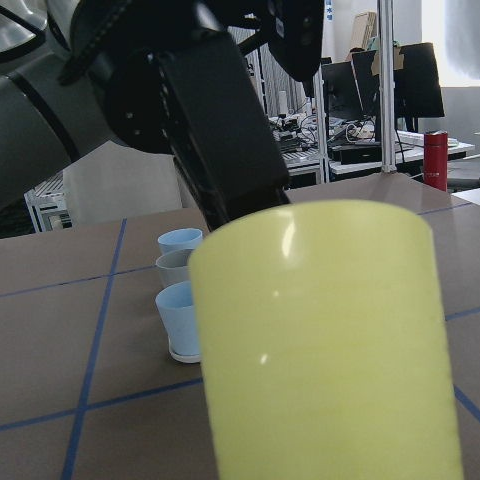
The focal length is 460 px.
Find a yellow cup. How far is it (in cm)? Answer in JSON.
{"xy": [328, 372], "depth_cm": 14.1}
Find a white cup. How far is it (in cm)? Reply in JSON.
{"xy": [174, 302], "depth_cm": 60.5}
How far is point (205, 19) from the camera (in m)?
0.255
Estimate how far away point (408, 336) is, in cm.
14.9
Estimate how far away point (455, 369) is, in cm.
52.4
